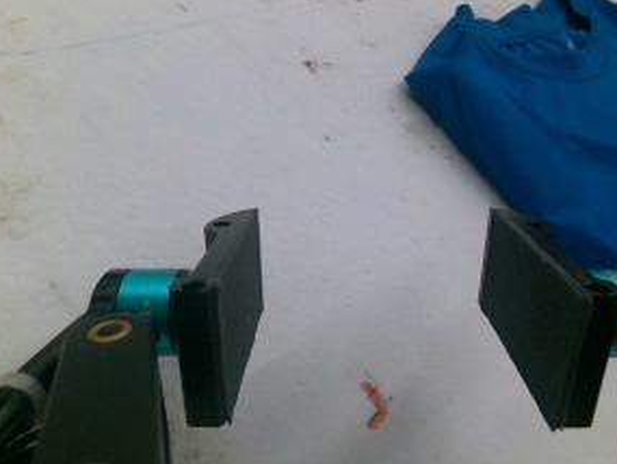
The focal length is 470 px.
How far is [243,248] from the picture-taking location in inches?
3.32

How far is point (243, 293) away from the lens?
0.271 ft

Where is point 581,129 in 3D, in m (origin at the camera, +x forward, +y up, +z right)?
(0.213, 0.048, 0.127)

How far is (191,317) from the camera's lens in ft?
0.225

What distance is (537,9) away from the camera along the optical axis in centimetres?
29.3

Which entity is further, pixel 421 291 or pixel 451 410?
pixel 421 291

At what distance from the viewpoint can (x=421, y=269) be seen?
0.458 feet

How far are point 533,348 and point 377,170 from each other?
94 millimetres

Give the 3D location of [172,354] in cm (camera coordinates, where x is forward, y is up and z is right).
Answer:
(7.5, -1.9, -2.2)

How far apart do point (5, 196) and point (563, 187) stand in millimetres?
171

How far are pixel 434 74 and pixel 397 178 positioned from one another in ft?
0.172

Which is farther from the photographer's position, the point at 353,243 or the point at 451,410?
the point at 353,243

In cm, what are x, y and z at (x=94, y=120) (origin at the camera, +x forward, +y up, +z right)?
(14.2, 3.3, -6.4)

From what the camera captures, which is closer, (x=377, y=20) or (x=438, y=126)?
(x=438, y=126)

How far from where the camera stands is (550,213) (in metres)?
0.158

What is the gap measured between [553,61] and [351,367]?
0.216 meters

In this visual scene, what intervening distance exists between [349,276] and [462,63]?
10.5cm

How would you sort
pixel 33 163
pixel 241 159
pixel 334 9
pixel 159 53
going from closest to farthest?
pixel 33 163, pixel 241 159, pixel 159 53, pixel 334 9

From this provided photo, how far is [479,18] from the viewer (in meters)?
0.274

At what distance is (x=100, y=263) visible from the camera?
0.370 ft

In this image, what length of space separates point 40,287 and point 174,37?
0.374ft

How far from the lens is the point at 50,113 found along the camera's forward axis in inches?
5.48

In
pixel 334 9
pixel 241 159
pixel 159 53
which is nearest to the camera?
pixel 241 159
